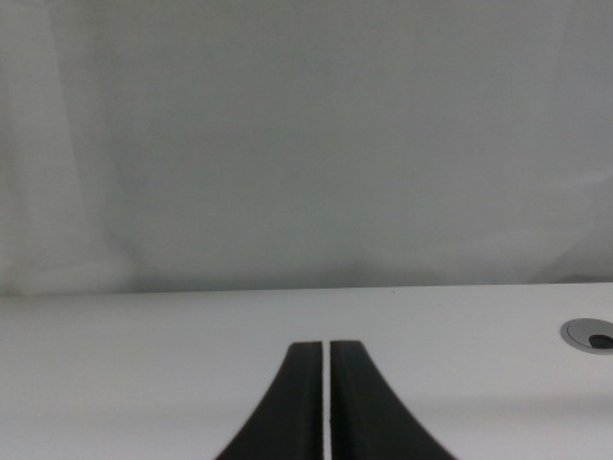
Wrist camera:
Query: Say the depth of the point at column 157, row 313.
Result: 601 millimeters
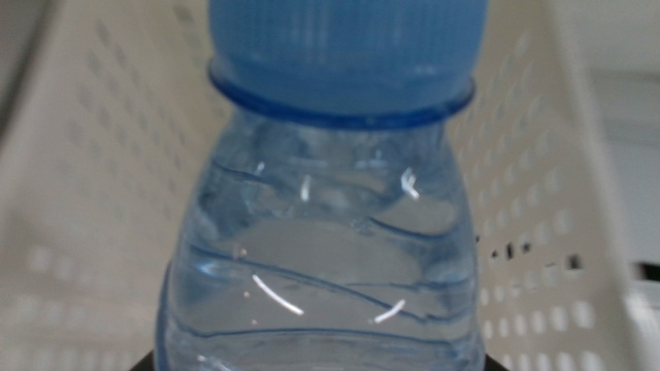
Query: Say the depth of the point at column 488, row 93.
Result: 279 millimeters
